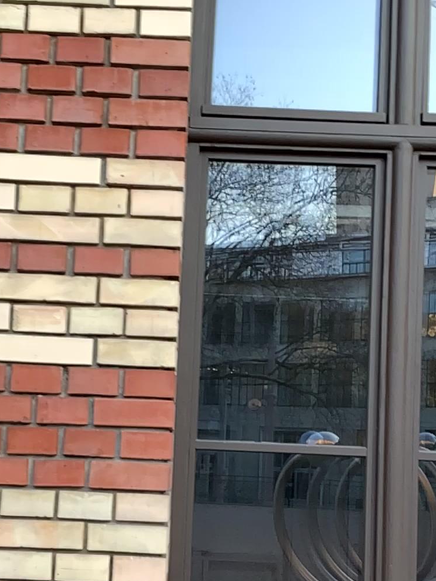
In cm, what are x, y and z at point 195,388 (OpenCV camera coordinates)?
(-6, 25, 238)

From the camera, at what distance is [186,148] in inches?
94.6

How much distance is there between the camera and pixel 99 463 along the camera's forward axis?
2055mm

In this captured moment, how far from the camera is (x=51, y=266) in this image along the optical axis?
2124mm

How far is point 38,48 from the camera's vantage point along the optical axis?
7.24 feet

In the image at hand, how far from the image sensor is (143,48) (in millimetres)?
2226

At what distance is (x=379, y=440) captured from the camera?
2329 mm

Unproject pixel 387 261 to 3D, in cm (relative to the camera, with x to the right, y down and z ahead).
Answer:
(43, -7, 240)

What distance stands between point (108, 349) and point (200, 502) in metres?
0.56

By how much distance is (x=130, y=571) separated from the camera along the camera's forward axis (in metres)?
2.03

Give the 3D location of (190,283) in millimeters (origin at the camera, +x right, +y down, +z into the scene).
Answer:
(-69, -16, 2388)

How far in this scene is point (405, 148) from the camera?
2450 mm

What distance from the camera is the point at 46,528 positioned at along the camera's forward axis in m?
2.03

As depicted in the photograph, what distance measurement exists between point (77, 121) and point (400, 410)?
41.6 inches
